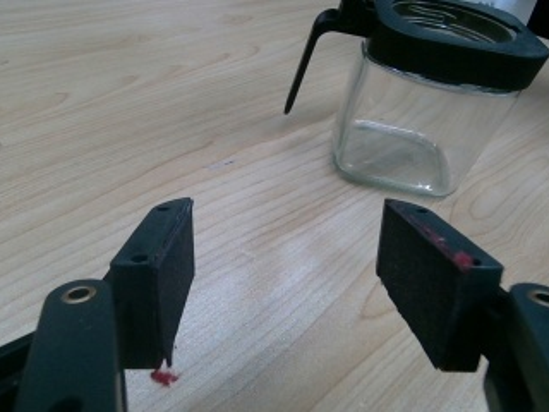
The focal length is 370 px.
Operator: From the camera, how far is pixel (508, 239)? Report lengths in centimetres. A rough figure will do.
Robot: approx. 20 cm
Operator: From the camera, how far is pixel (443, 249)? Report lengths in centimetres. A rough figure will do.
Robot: approx. 8 cm
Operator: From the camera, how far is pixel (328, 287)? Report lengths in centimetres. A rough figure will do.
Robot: approx. 16 cm
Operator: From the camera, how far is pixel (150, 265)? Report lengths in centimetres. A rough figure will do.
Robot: approx. 7 cm
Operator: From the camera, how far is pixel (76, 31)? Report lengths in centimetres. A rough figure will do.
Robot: approx. 30 cm
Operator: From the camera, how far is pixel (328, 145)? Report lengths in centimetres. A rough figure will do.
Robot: approx. 24 cm
